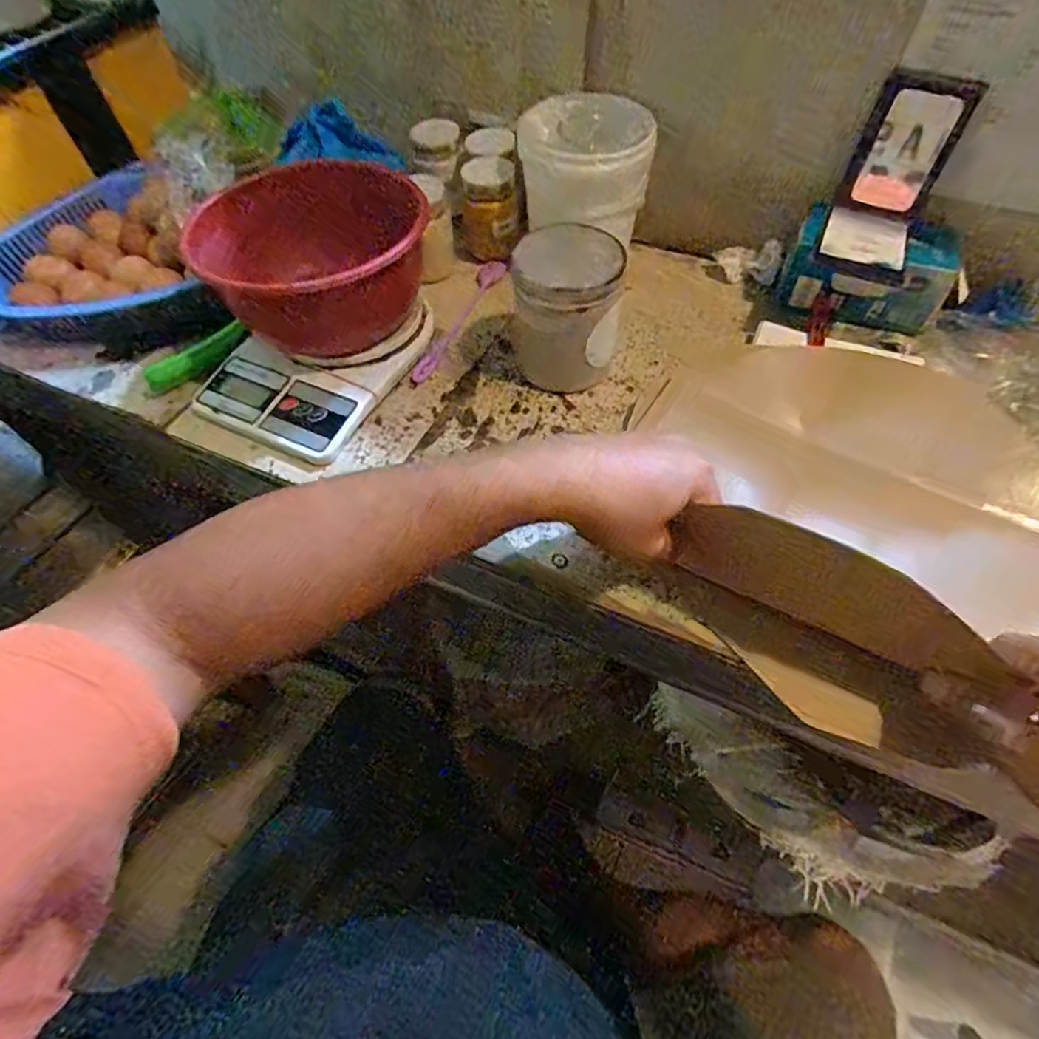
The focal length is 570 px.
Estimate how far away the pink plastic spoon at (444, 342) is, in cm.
56.7
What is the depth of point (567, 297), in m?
0.44
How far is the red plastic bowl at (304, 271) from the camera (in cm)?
51.0
